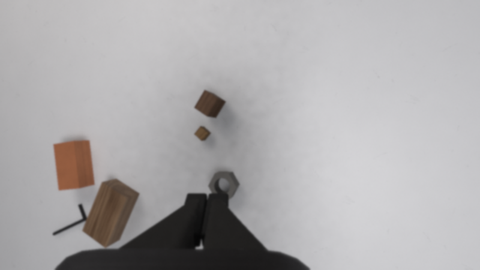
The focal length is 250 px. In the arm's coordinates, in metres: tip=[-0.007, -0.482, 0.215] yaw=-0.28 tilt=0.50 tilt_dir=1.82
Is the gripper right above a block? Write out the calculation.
Block: at (209, 104)
Where the gripper would land: (273, 155)
Offset right in the picture ≈ -0.086 m
Offset up in the picture ≈ 0.073 m
Picture right, in the arm's axes = (cos(yaw), sin(yaw)) = (cos(-0.28), sin(-0.28)) = (0.961, -0.276)
Picture up, in the arm's axes = (-sin(yaw), cos(yaw)) = (0.276, 0.961)
Move = offset right × picture right + offset up × picture up = -0.086 × (0.961, -0.276) + 0.073 × (0.276, 0.961) = (-0.062, 0.094) m
Goal = tip + move = (-0.007, -0.482) + (-0.062, 0.094) = (-0.069, -0.388) m
Length of the move = √((-0.062)² + 0.094²) = 0.113 m
Lined up (within 0.02 m)? 0.113 ≥ 0.02, so no
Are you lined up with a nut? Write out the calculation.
Nut: at (228, 176)
Where the gripper would land: (273, 155)
Offset right in the picture ≈ -0.062 m
Offset up in the picture ≈ -0.030 m
Picture right, in the arm's axes = (cos(yaw), sin(yaw)) = (cos(-0.28), sin(-0.28)) = (0.961, -0.276)
Picture up, in the arm's axes = (-sin(yaw), cos(yaw)) = (0.276, 0.961)
Move = offset right × picture right + offset up × picture up = -0.062 × (0.961, -0.276) + (-0.030) × (0.276, 0.961) = (-0.068, -0.012) m
Goal = tip + move = (-0.007, -0.482) + (-0.068, -0.012) = (-0.075, -0.494) m
Length of the move = √((-0.068)² + (-0.012)²) = 0.069 m
Lined up (within 0.02 m)? 0.069 ≥ 0.02, so no
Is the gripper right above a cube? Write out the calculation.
Cube: at (202, 133)
Where the gripper would land: (273, 155)
Offset right in the picture ≈ -0.105 m
Offset up in the picture ≈ 0.033 m
Picture right, in the arm's axes = (cos(yaw), sin(yaw)) = (cos(-0.28), sin(-0.28)) = (0.961, -0.276)
Picture up, in the arm's axes = (-sin(yaw), cos(yaw)) = (0.276, 0.961)
Move = offset right × picture right + offset up × picture up = -0.105 × (0.961, -0.276) + 0.033 × (0.276, 0.961) = (-0.092, 0.061) m
Goal = tip + move = (-0.007, -0.482) + (-0.092, 0.061) = (-0.099, -0.421) m
Length of the move = √((-0.092)² + 0.061²) = 0.110 m
Lined up (within 0.02 m)? 0.110 ≥ 0.02, so no
